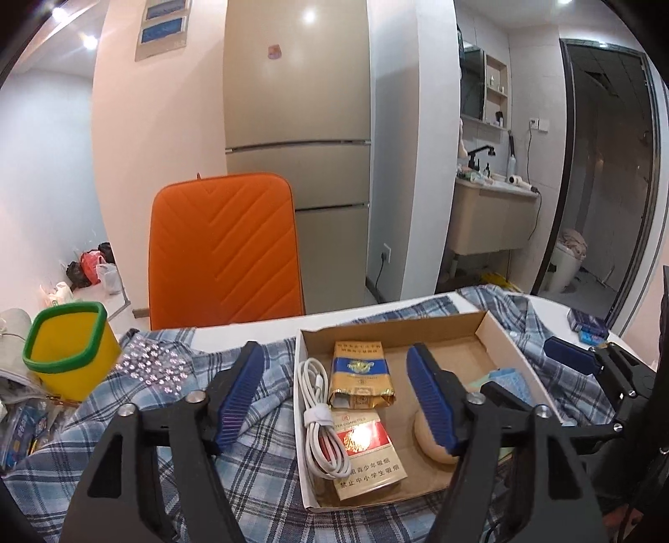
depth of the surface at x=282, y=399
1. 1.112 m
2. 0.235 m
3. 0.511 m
2
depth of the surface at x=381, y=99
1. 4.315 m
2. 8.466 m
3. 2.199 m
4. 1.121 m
4
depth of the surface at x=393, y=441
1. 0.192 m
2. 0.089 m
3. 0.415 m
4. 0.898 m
1
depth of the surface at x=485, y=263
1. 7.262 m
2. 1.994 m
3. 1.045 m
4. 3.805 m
2
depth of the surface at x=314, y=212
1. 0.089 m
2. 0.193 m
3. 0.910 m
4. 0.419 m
3
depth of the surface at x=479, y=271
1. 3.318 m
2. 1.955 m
2
